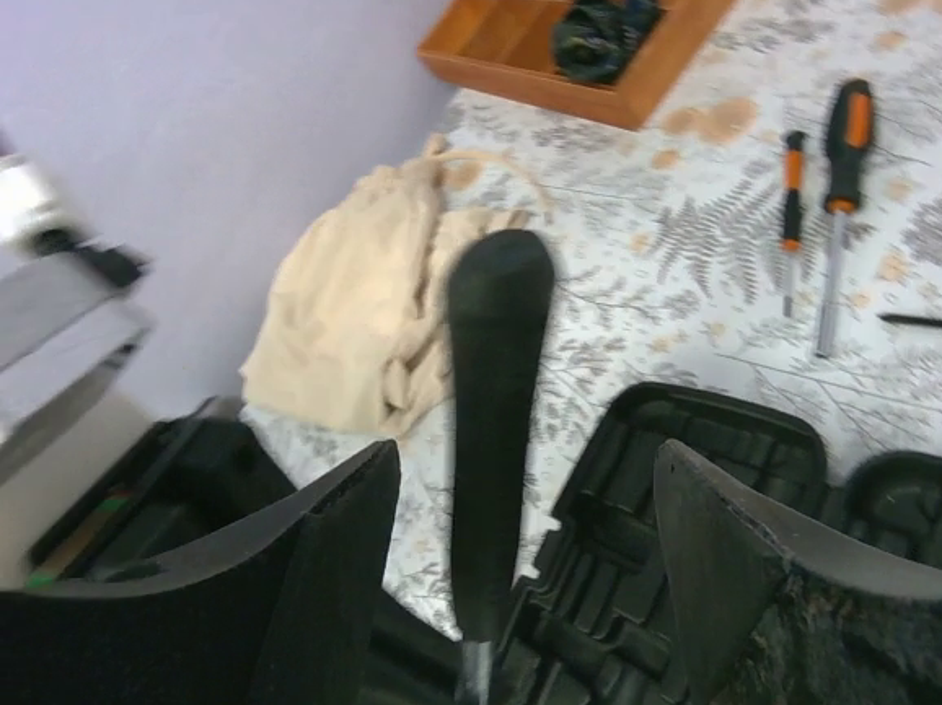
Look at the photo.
Q: Cropping in from just one edge, from which edge, top or bottom, would the thick orange screwdriver at (849, 137) survive longer than the black-handled screwdriver at (501, 280)?
A. bottom B. top
A: A
Q: If this photo were mirrored by mistake, on which side of the black-handled screwdriver at (501, 280) would the orange-handled screwdriver at (794, 140) appear, left or right?
A. left B. right
A: A
Q: Consider two statements: the black-handled screwdriver at (501, 280) is to the right of the thick orange screwdriver at (849, 137), and the black-handled screwdriver at (501, 280) is to the left of the thick orange screwdriver at (849, 137). Which statement holds, the first claim or the second claim?
A. the second claim B. the first claim
A: A
Q: With fake shallow focus locked on the nearest part of the scene, which of the black-handled screwdriver at (501, 280) or the thick orange screwdriver at (849, 137) would look softer?
A. the thick orange screwdriver B. the black-handled screwdriver
A: A
